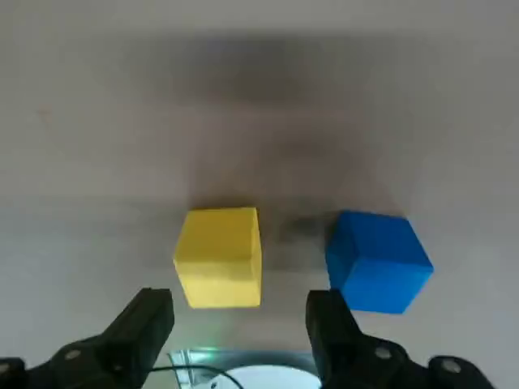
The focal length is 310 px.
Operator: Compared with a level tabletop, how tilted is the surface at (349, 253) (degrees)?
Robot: 87 deg
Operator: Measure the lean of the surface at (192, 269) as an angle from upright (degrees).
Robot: 86 deg
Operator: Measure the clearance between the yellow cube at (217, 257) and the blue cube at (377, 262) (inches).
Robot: 1.9 inches
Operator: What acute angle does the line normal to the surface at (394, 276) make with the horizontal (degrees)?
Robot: 88 deg
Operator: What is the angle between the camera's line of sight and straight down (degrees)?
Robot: 35 deg
